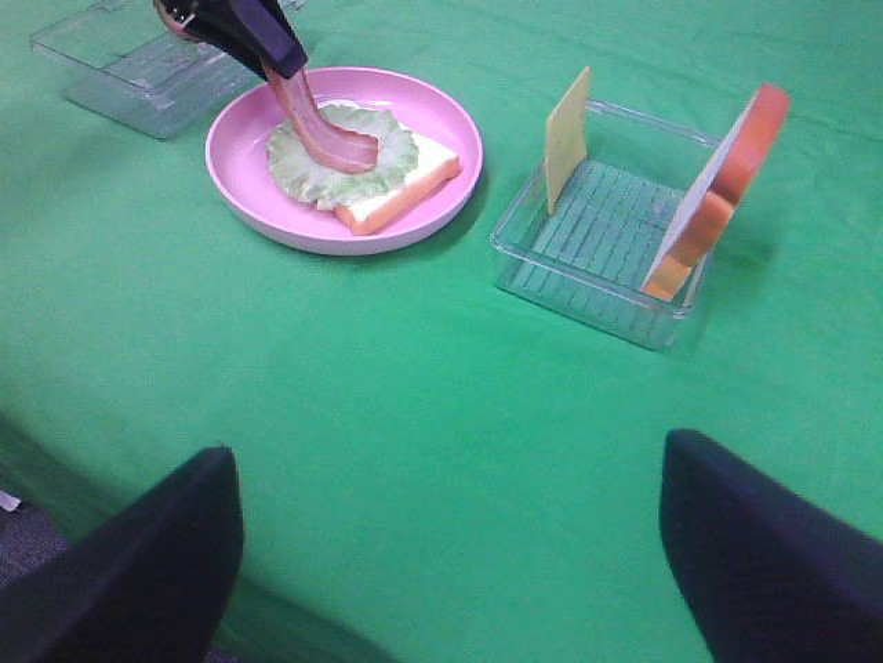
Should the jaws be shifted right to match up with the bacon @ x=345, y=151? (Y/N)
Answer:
N
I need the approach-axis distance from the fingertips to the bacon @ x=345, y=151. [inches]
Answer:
It's 16.3 inches.
